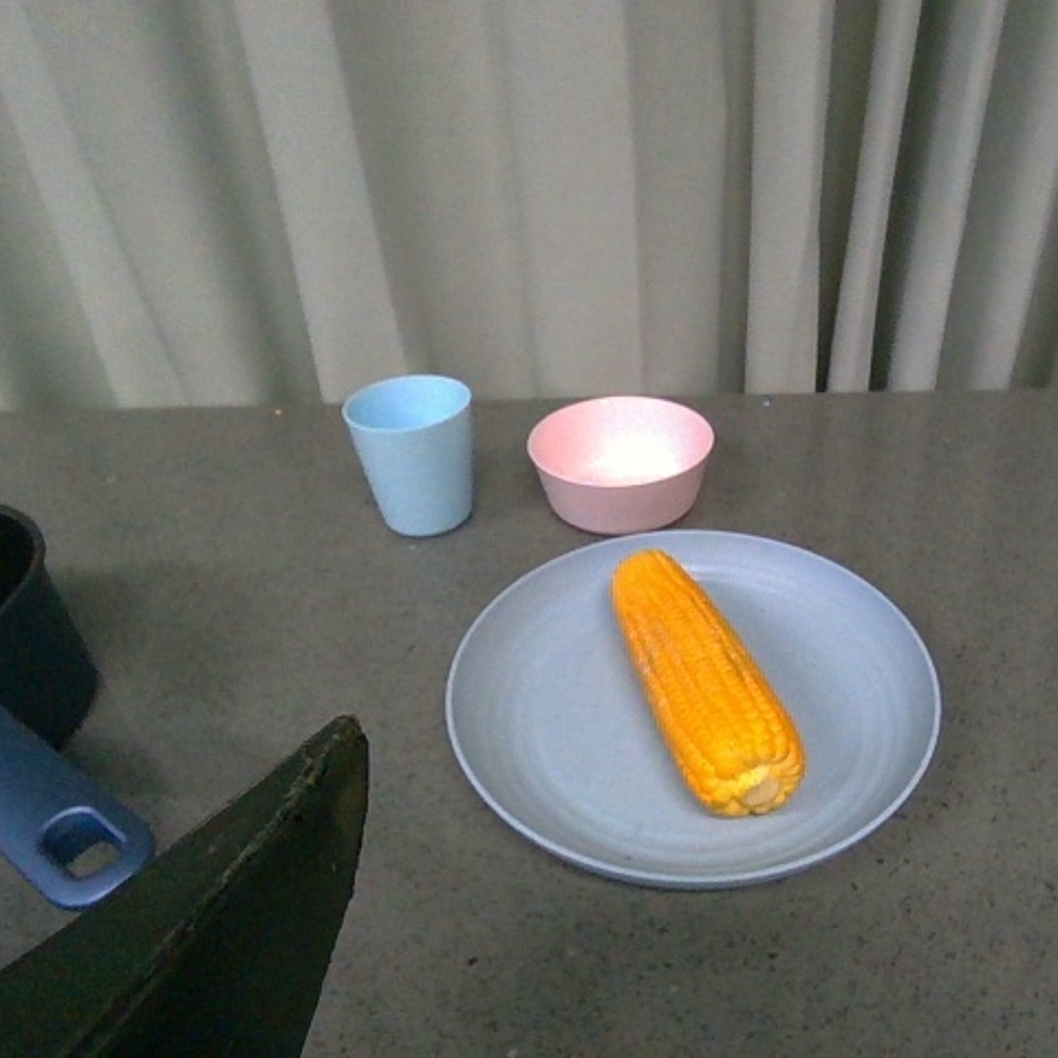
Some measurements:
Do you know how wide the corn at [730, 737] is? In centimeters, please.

approx. 4.9 cm

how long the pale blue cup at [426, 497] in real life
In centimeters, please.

approx. 10.2 cm

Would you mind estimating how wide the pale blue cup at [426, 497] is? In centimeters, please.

approx. 6.5 cm

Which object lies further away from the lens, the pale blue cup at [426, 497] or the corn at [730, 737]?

the pale blue cup

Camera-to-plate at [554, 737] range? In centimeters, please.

approx. 40.1 cm

